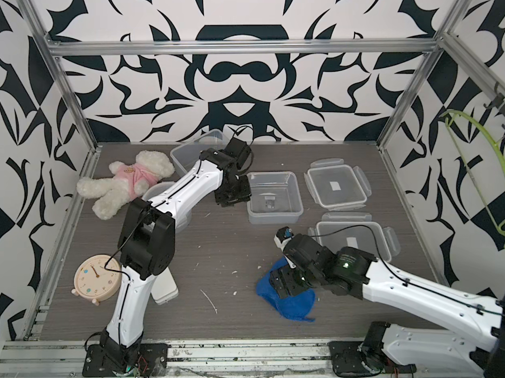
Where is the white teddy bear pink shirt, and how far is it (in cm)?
(128, 182), 99.4 cm
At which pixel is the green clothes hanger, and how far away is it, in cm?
(500, 229), 71.0 cm
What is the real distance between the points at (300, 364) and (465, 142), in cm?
74.4
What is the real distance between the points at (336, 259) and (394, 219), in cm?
55.8
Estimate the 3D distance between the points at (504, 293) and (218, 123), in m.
0.945
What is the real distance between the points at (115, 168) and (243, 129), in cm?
50.6
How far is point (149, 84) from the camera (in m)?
1.066
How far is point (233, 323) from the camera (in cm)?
81.1
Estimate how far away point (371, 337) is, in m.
0.678
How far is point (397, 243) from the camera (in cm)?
93.9
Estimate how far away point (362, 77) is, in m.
1.050
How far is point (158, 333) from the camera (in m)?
0.796
